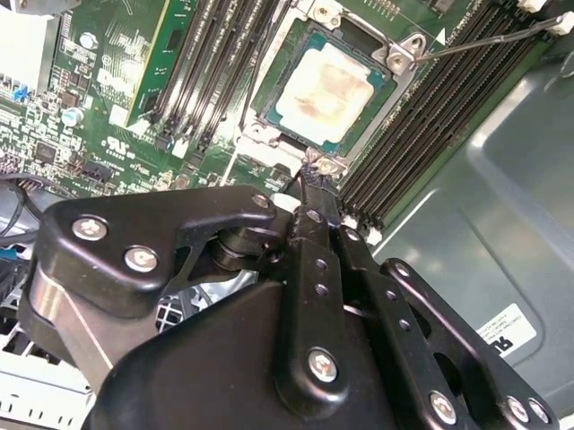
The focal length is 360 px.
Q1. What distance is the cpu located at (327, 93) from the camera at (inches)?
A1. 7.5 inches

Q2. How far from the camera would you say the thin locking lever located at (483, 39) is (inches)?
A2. 7.1 inches

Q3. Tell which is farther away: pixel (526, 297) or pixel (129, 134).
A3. pixel (129, 134)

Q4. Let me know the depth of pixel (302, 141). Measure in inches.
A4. 8.3 inches

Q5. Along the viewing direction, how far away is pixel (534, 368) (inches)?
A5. 5.2 inches

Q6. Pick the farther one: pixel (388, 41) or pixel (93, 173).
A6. pixel (93, 173)

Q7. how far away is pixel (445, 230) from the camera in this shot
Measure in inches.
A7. 8.0 inches

